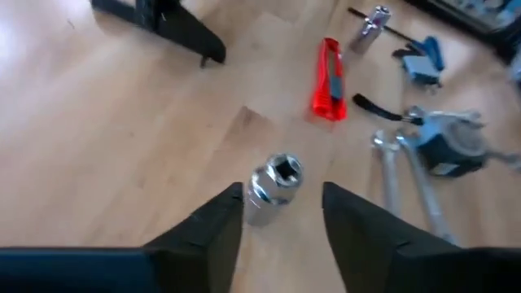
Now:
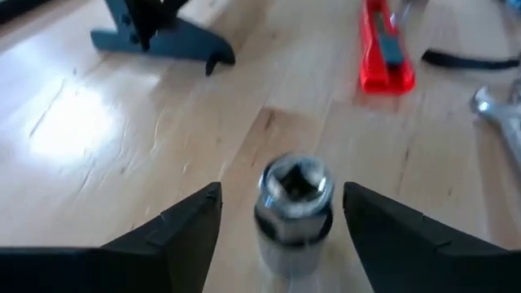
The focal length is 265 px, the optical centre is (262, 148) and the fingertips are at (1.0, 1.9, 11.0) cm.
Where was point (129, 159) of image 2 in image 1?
[136, 126]
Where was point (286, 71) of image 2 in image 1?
[262, 81]
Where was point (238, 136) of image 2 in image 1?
[224, 125]
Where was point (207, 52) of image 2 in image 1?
[204, 47]
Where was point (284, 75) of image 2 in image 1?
[260, 84]
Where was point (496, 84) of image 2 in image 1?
[388, 127]
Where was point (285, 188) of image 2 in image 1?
[278, 171]
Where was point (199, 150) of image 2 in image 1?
[194, 131]
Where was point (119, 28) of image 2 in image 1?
[138, 4]
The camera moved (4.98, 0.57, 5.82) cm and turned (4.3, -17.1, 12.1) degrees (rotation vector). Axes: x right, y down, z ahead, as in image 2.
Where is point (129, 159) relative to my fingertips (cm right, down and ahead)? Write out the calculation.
Same point in image 1: (136, 126)
Lens distortion: small
Without the rotation = (136, 126) rotated by (-4.3, 17.1, -12.1) degrees = (223, 164)
Parallax in x = 223 - 129 = 94 px
Pixels from centre = 223 - 262 = -39 px
Depth = (focal length * move right - pixels from centre * move ahead) / parallax = (265 * 4.98 - (-39) * 5.82) / 94 = (1319.7 - (-226.98)) / 94 = 1546.68 / 94 = 16.5 cm
Right of the camera = (x - centre x) * depth / focal length = (129 - 262) * 16.5 / 265 = -8.3 cm
Down from the camera = (y - centre y) * depth / focal length = (159 - 148) * 16.5 / 265 = 0.7 cm
Offset = (right, down, depth) - fingertips = (-8.3, 0.7, 16.5) - (1.0, 1.9, 11.0) = (-9.3, -1.2, 5.5) cm
Would closing now pinch that exact spot? no
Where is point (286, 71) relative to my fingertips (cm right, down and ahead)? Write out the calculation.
Same point in image 1: (262, 81)
Lens distortion: small
Without the rotation = (262, 81) rotated by (-4.3, 17.1, -12.1) degrees = (330, 93)
Parallax in x = 330 - 286 = 44 px
Pixels from centre = 330 - 262 = 68 px
Depth = (focal length * move right - pixels from centre * move ahead) / parallax = (265 * 4.98 - 68 * 5.82) / 44 = (1319.7 - 395.76) / 44 = 923.94 / 44 = 21.0 cm
Right of the camera = (x - centre x) * depth / focal length = (286 - 262) * 21.0 / 265 = 1.9 cm
Down from the camera = (y - centre y) * depth / focal length = (71 - 148) * 21.0 / 265 = -6.1 cm
Offset = (right, down, depth) - fingertips = (1.9, -6.1, 21.0) - (1.0, 1.9, 11.0) = (0.9, -8.0, 10.0) cm
Would closing now pinch that exact spot? no
